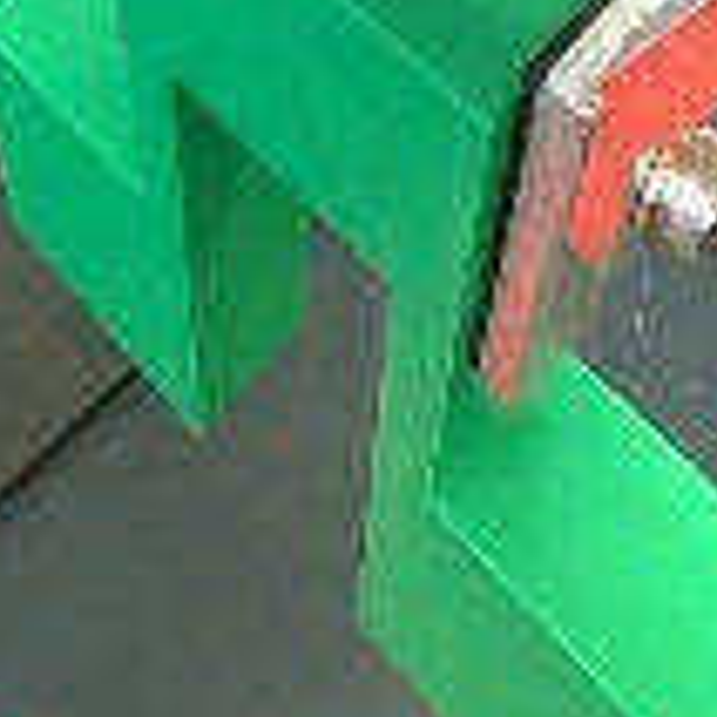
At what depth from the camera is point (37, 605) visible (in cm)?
39.9

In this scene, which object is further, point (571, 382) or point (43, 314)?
point (43, 314)

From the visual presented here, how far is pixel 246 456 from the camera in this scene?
43.6 centimetres

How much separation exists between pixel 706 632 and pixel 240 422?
0.990ft

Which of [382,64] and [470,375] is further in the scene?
[470,375]

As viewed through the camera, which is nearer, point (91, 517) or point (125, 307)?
point (125, 307)

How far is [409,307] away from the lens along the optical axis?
14.4 centimetres

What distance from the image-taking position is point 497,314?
0.139 meters

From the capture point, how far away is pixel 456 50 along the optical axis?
0.122 m

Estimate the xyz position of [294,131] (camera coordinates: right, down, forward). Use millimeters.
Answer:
(-9, -23, 145)

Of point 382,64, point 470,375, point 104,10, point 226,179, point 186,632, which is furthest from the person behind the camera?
point 186,632

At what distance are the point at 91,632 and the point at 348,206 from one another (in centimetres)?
28.7

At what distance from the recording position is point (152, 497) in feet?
1.393

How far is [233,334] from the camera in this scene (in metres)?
0.214

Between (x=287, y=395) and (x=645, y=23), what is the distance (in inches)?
13.49

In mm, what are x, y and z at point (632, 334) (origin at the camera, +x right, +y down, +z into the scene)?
(120, -8, 477)

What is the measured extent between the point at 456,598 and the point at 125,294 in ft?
0.285

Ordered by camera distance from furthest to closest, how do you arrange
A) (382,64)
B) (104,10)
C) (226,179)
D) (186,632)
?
(186,632) > (104,10) > (226,179) > (382,64)

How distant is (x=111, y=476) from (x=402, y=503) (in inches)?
10.97

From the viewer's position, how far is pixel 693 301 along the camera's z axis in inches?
19.23

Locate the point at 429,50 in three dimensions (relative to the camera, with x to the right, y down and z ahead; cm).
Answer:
(0.8, -2.6, 12.2)

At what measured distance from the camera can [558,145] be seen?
11.9 centimetres

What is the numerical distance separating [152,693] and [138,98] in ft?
0.817
